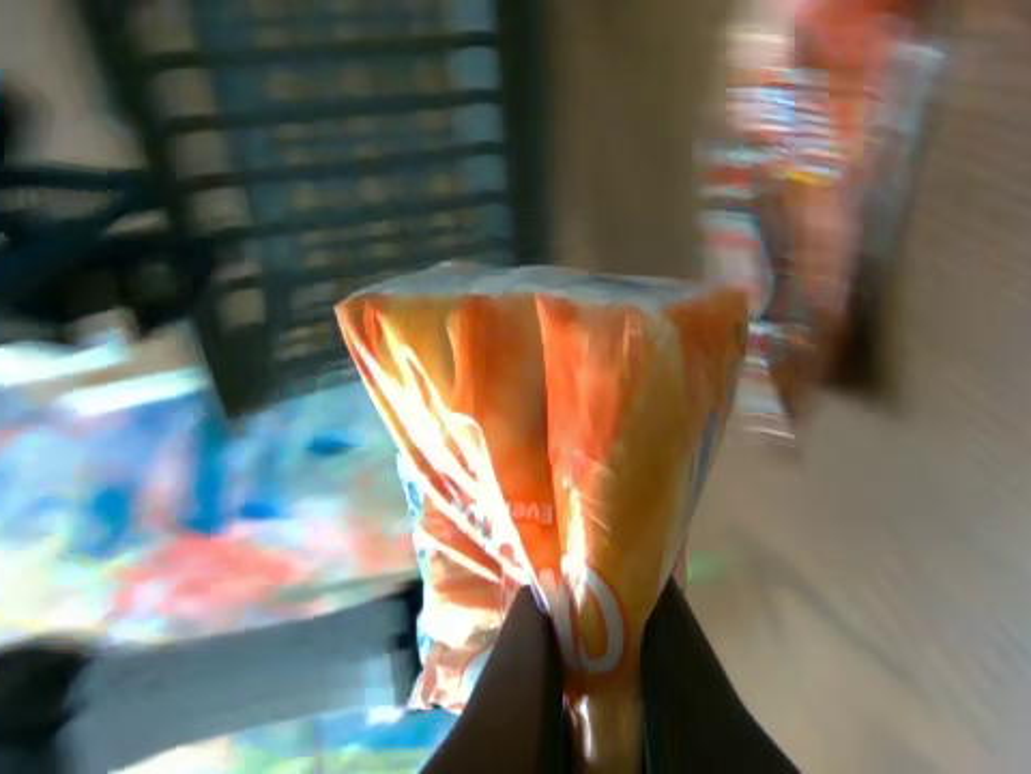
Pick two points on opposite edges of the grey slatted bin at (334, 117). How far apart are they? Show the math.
Real span ≈ 26.3 cm
Opposite edges: (169, 204), (542, 67)
Span in pixels = √((542 − 169)² + (204 − 67)²) = 397 px
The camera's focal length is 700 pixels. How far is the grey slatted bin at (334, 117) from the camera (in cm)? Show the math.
Distance from the camera = focal length × real span ÷ span in pixels = 700 × 26.3 ÷ 397 = 46.4 cm
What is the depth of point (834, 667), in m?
0.259
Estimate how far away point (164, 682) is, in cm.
43.1
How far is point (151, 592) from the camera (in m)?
0.988
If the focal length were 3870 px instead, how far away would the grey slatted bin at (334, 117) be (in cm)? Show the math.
Distance from the camera = focal length × real span ÷ span in pixels = 3870 × 26.3 ÷ 397 = 256.4 cm
